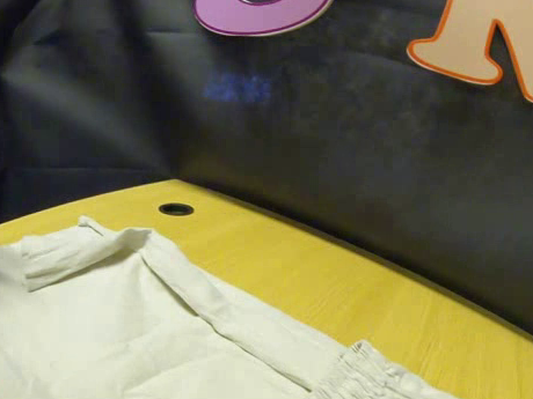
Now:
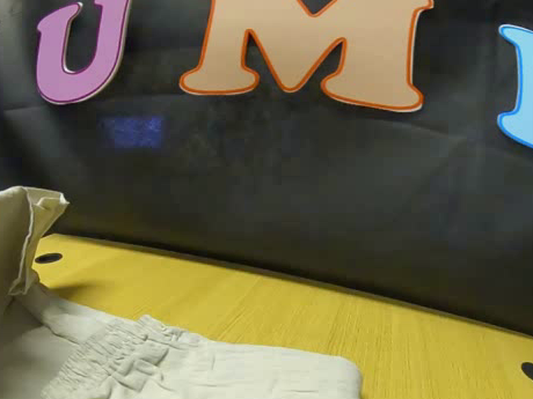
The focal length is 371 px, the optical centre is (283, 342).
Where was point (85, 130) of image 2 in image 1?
[256, 71]
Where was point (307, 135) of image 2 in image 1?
out of view
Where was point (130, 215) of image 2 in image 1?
[292, 184]
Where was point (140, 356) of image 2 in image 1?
out of view
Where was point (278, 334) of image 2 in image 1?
[475, 379]
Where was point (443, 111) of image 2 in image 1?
out of view
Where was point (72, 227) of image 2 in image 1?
[208, 179]
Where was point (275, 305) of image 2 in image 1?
[461, 336]
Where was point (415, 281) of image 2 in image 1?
out of view
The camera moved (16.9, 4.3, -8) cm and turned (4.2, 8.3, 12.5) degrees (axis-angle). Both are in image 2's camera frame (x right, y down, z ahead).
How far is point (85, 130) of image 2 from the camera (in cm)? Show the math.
Match in image 1: (256, 71)
Lens distortion: too large to triangulate
Estimated depth ≈ 50.3 cm
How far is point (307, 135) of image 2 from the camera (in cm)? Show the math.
Match in image 1: out of view, so can't triangulate
Estimated depth ≈ 45.2 cm
